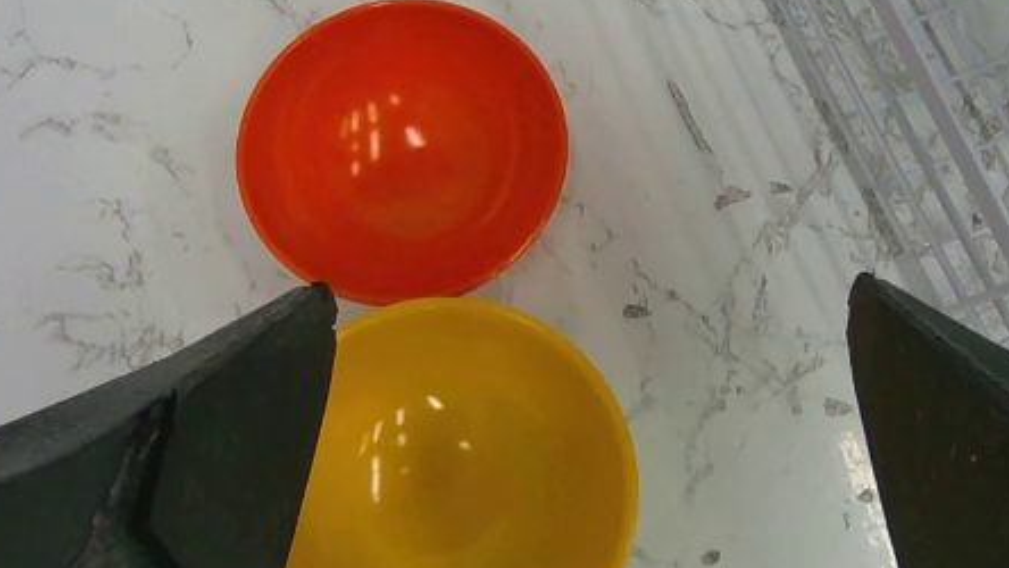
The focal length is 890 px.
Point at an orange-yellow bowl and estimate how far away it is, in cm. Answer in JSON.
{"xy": [467, 519], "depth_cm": 28.8}
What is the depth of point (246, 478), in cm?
11.2
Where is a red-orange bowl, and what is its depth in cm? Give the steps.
Pixel: (401, 137)
Opposite edges: (237, 171), (566, 128)
Size in the image = √((566 - 237)² + (171 - 128)²) = 332 px
Actual size ≈ 11.3 cm
Depth = focal length · actual size / size in the image = 890 · 11.3 / 332 = 30.3 cm
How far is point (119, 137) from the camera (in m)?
0.359
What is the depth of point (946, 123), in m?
0.260
